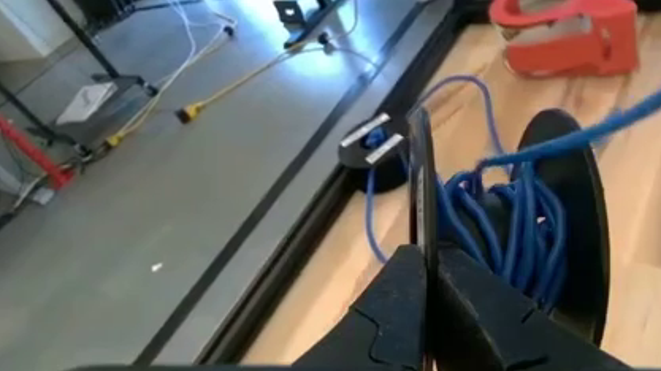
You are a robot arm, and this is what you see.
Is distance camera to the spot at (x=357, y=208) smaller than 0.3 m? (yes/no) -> no
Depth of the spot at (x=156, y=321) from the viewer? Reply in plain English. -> Depth: 1.82 m.
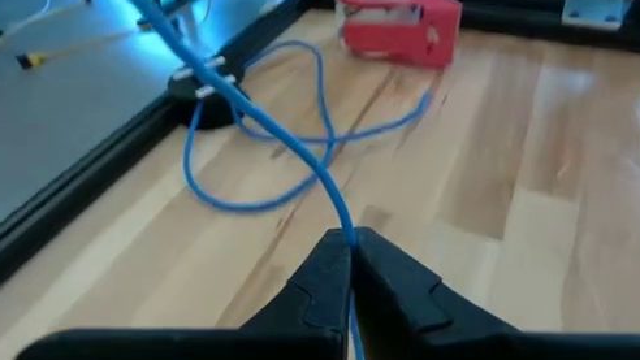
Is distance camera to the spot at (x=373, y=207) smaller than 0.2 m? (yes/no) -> no
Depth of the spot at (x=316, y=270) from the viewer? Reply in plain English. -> Depth: 0.08 m.
